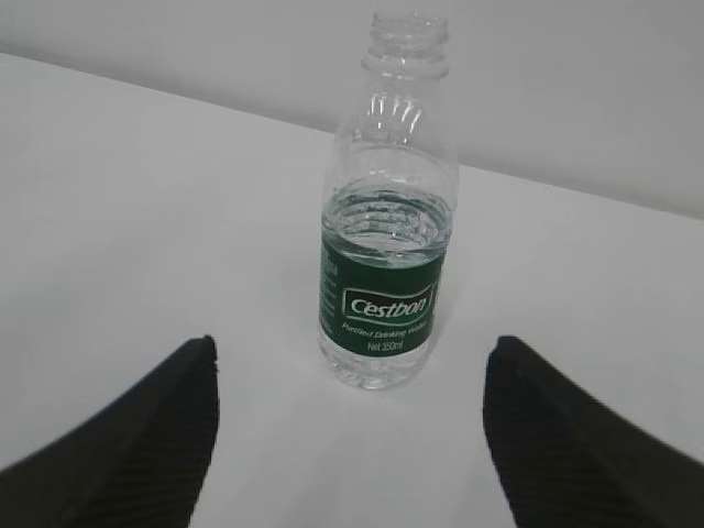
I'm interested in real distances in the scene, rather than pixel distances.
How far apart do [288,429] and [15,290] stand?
19.6cm

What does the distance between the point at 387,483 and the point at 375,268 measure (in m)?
0.09

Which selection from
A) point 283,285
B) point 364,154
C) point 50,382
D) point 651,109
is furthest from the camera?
point 651,109

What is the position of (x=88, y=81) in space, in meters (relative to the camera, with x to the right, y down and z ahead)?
(-0.297, -0.181, 0.609)

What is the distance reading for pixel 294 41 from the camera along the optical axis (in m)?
0.53

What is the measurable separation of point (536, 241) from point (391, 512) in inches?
9.37

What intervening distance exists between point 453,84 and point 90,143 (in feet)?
1.09

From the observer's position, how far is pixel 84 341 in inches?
11.70

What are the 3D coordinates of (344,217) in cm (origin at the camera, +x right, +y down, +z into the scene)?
(-0.4, -1.1, 22.9)

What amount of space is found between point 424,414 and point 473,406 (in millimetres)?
26

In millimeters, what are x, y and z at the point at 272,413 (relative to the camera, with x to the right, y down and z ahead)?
(-40, 83, 264)

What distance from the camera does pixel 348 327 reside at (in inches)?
9.91

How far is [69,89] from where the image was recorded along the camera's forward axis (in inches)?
23.16

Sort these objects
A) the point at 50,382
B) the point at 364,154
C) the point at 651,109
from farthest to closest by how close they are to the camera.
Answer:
the point at 651,109 > the point at 50,382 > the point at 364,154

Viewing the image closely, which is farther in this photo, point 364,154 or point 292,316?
point 292,316

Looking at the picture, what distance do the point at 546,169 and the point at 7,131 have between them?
49.6 centimetres

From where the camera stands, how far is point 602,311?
337 millimetres

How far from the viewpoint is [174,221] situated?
397 mm

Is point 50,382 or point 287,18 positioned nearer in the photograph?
point 50,382

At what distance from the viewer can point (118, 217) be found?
0.40 meters

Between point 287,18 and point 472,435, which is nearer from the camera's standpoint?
point 472,435

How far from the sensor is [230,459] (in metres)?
0.24

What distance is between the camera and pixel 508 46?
44.8 centimetres
